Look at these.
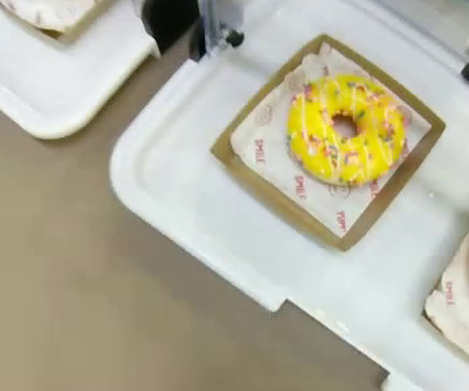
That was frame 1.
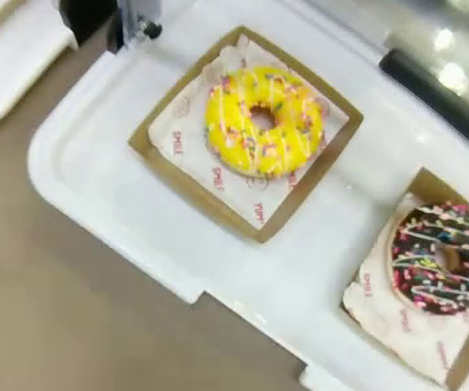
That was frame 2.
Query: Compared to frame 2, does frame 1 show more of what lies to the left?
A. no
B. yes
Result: B.
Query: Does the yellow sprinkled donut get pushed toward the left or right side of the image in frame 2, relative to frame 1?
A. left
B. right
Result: A.
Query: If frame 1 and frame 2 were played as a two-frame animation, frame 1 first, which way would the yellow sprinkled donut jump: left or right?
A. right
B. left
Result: B.
